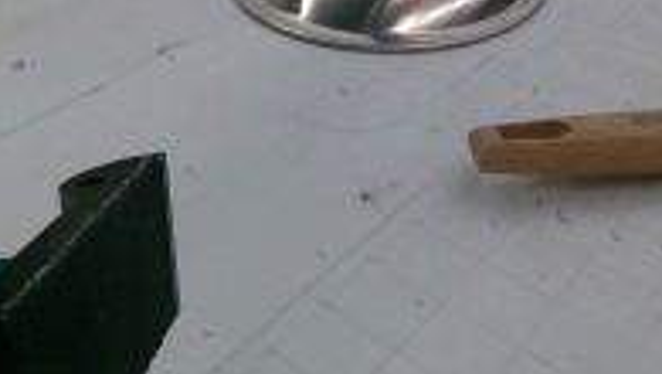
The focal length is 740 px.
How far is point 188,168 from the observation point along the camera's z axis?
0.245m

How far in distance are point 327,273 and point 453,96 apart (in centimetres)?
9.7

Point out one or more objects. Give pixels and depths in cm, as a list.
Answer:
- handle [656, 141]: 22.0 cm

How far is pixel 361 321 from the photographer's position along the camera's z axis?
0.640ft

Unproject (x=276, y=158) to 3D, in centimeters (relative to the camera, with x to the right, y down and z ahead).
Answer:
(-1.7, -1.0, 24.7)

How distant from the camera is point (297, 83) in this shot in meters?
0.281

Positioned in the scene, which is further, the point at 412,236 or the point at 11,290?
the point at 412,236

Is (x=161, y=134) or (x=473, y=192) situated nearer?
(x=473, y=192)

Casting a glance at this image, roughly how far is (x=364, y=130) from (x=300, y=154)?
26mm

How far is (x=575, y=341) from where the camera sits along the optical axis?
0.187m

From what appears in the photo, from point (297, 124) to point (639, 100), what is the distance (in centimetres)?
12.7

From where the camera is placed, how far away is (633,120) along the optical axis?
22.5cm

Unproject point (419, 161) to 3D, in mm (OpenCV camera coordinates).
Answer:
(30, -9, 244)

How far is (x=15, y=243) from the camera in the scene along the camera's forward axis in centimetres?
22.2

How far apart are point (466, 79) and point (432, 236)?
3.38 inches

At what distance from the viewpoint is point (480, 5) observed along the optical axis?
315 mm

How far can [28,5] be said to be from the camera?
33.6 cm

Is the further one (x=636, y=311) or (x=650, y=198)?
(x=650, y=198)
